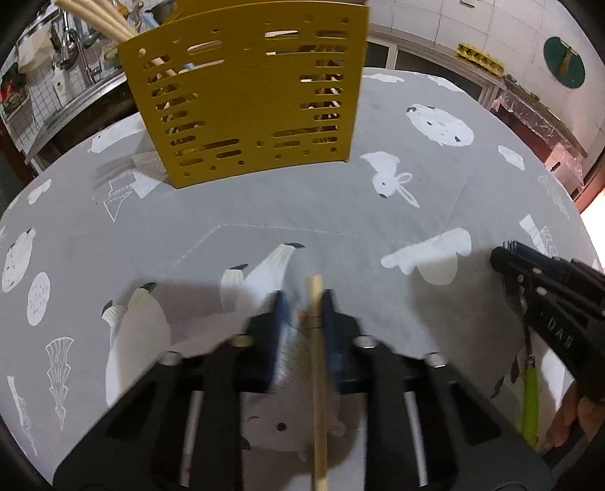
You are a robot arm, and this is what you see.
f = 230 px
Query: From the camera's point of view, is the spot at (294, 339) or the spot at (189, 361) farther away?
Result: the spot at (294, 339)
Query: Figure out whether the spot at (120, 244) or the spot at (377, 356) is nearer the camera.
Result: the spot at (377, 356)
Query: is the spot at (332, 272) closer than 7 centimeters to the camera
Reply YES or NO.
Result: NO
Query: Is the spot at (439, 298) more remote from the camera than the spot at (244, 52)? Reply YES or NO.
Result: YES
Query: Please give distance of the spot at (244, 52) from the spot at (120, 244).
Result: 16.0 centimeters
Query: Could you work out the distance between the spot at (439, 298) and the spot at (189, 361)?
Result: 13.9 centimeters
